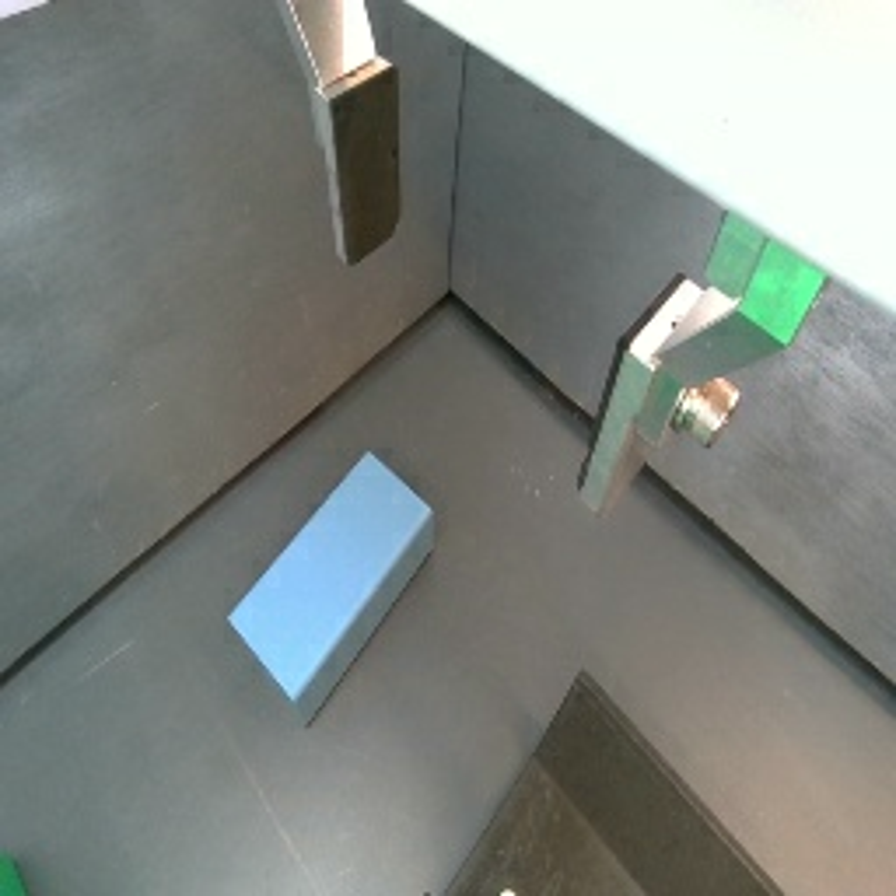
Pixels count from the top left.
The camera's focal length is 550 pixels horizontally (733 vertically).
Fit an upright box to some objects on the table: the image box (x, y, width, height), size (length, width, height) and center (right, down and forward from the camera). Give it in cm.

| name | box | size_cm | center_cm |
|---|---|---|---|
| blue rectangular block | [231, 455, 203, 269] | [9.8, 5.1, 3.2] | [-5.6, 5.5, 28.9] |

